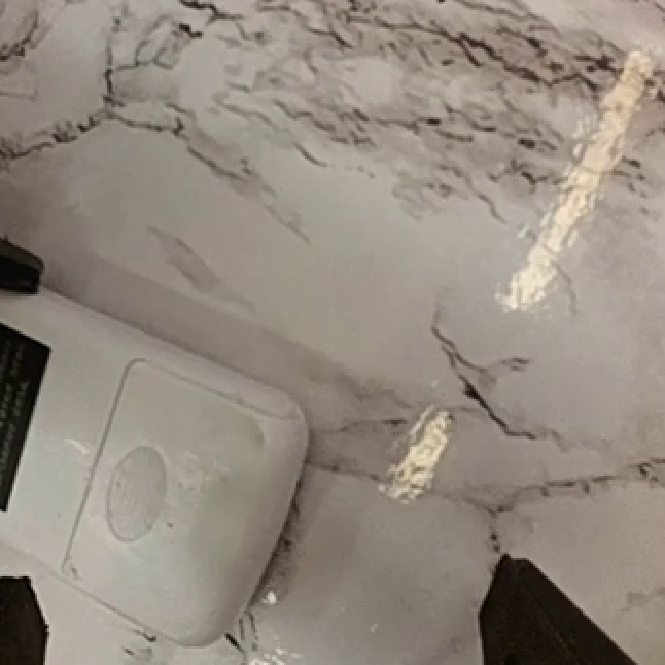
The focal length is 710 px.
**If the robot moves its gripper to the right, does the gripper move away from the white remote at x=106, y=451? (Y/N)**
Y

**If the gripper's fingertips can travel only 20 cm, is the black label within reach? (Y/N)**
Y

